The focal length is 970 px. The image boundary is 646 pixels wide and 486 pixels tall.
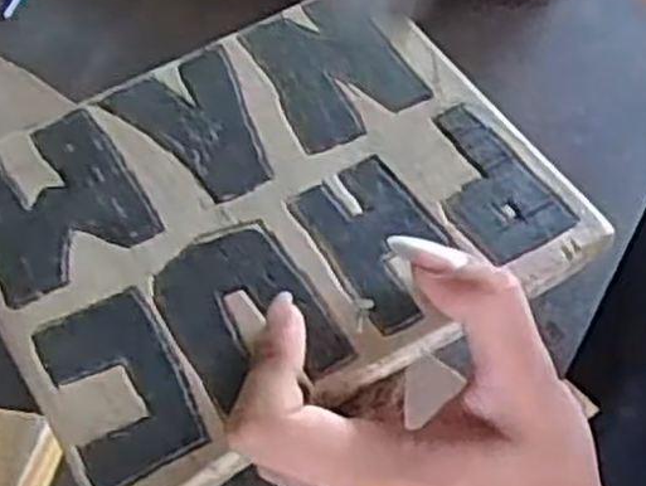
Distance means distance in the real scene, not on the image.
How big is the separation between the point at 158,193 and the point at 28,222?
0.140 ft

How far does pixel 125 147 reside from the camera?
33.7 centimetres

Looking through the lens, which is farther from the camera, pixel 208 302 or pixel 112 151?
pixel 112 151

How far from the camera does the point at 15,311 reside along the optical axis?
0.984 feet

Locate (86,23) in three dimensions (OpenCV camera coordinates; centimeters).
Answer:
(-12.0, -11.1, 51.0)

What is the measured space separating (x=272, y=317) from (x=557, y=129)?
214 mm

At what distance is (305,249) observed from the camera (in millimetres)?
308

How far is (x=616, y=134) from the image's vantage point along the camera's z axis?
0.442 m

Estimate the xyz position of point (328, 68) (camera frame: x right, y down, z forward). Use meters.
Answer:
(0.002, -0.063, 0.358)

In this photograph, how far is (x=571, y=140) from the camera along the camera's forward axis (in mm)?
442

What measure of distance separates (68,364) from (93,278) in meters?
0.031

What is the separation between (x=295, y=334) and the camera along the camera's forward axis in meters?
0.276

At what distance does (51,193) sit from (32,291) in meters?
0.039

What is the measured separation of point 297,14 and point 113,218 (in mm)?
109

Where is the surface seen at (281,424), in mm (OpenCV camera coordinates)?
(-11, 48, 256)

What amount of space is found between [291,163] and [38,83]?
0.206 metres

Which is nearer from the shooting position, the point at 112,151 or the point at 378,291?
the point at 378,291

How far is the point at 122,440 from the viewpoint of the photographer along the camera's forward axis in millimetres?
273

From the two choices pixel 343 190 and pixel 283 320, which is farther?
pixel 343 190

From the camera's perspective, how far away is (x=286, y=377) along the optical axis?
0.871ft

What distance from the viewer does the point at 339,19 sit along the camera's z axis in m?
0.368
